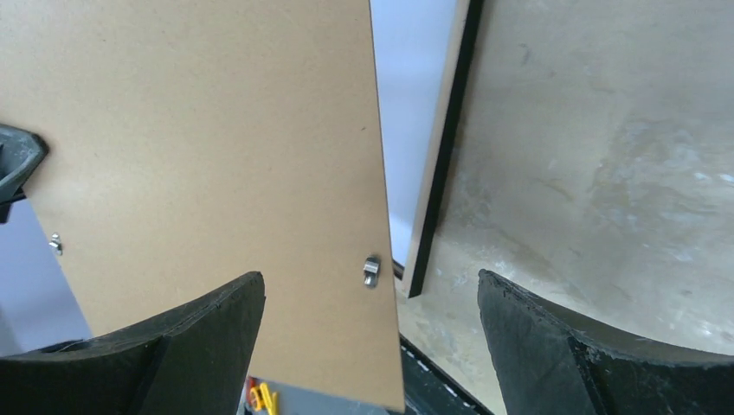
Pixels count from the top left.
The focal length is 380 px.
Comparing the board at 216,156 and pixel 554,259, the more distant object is pixel 554,259.
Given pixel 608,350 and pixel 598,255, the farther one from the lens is pixel 598,255.
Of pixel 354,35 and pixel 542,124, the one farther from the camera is pixel 542,124.
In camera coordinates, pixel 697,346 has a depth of 9 inches.
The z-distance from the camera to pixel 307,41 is 7 inches.
